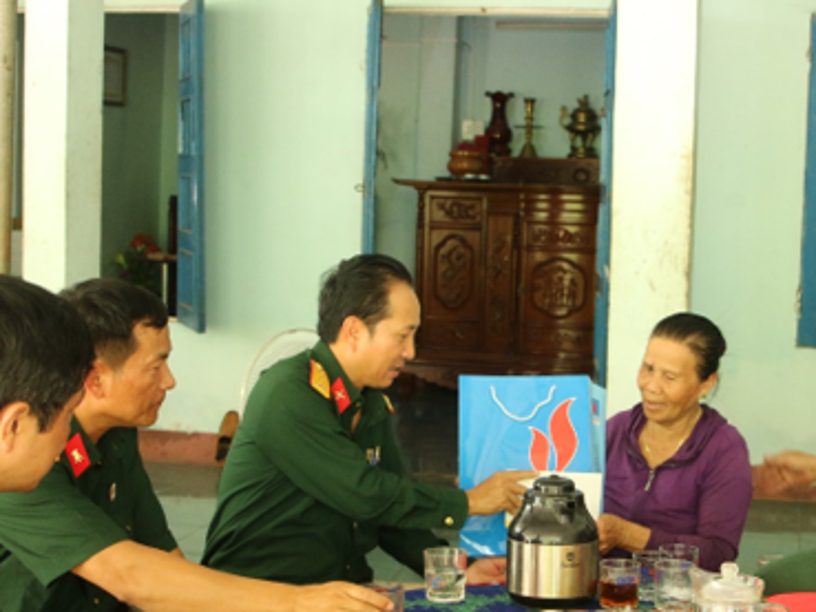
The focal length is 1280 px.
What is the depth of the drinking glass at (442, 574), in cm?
233.4
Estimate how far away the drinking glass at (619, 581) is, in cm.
228.3
